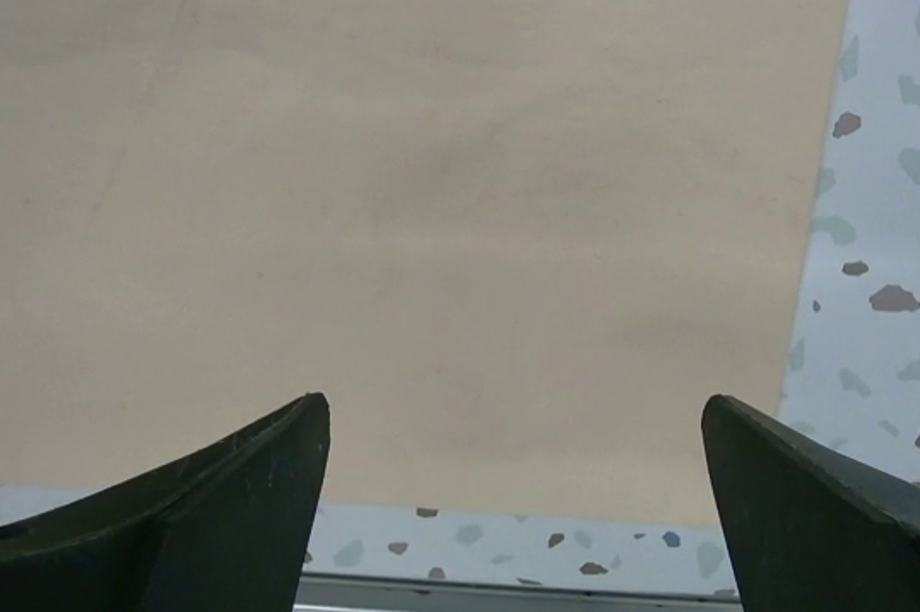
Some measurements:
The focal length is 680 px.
<question>Lateral offset direction of the beige cloth wrap seen at 389,168 relative to the TCP: left or right?
[A] left
[B] right</question>
<answer>[A]</answer>
<question>depth of the beige cloth wrap seen at 389,168
[A] 44 centimeters
[B] 27 centimeters</question>
<answer>[B]</answer>
